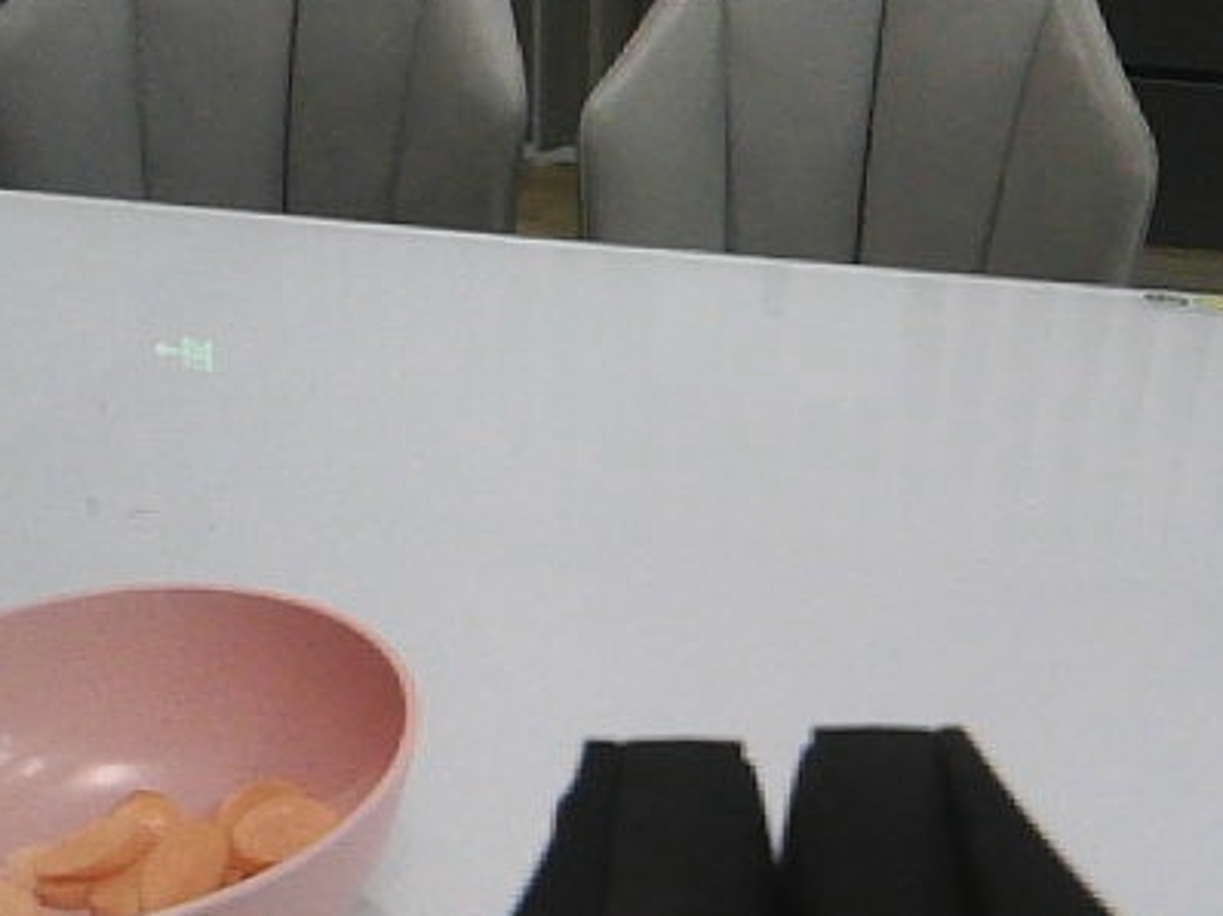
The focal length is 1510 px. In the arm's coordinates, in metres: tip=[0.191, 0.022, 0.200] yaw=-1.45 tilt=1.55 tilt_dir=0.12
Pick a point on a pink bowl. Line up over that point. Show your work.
Pink bowl: at (1, 733)
Spot straight below the gripper: (780, 850)
Gap right in the picture ≈ -0.184 m
Gap up in the picture ≈ 0.223 m
Picture right, in the arm's axes = (cos(yaw), sin(yaw)) = (cos(-1.45), sin(-1.45)) = (0.121, -0.993)
Picture up, in the arm's axes = (-sin(yaw), cos(yaw)) = (0.993, 0.121)
Move = gap right × picture right + gap up × picture up = -0.184 × (0.121, -0.993) + 0.223 × (0.993, 0.121) = (0.199, 0.210) m
Goal = tip + move = (0.191, 0.022) + (0.199, 0.210) = (0.390, 0.232) m
Length of the move = √(0.199² + 0.210²) = 0.289 m
Already lined up (within 0.02 m)? 0.289 ≥ 0.02, so no
